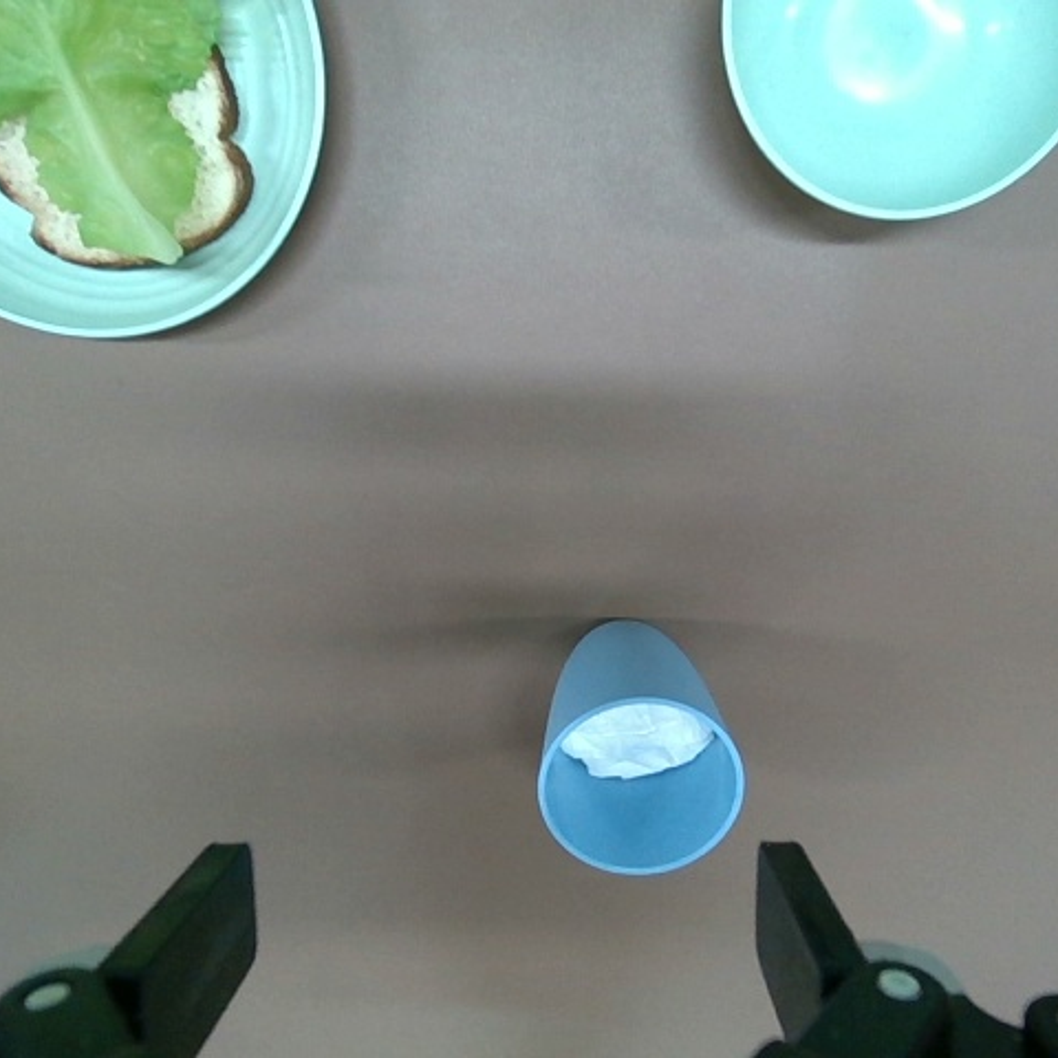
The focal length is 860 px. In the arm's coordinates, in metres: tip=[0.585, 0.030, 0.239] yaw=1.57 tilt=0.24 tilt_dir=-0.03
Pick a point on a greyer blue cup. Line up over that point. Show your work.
Greyer blue cup: at (651, 825)
Where the gripper would land: (541, 500)
Error right in the image ≈ 0.045 m
Error up in the image ≈ -0.121 m
Image right, in the arm's axes = (cos(yaw), sin(yaw)) = (cos(1.57), sin(1.57)) = (0.001, 1.000)
Image up, in the arm's axes = (-sin(yaw), cos(yaw)) = (-1.000, 0.001)
Move = error right × image right + error up × image up = 0.045 × (0.001, 1.000) + (-0.121) × (-1.000, 0.001) = (0.121, 0.045) m
Target = tip + move = (0.585, 0.030) + (0.121, 0.045) = (0.706, 0.075) m
Length of the move = √(0.121² + 0.045²) = 0.129 m
Lined up before the move (within 0.02 m)? 0.129 ≥ 0.02, so no
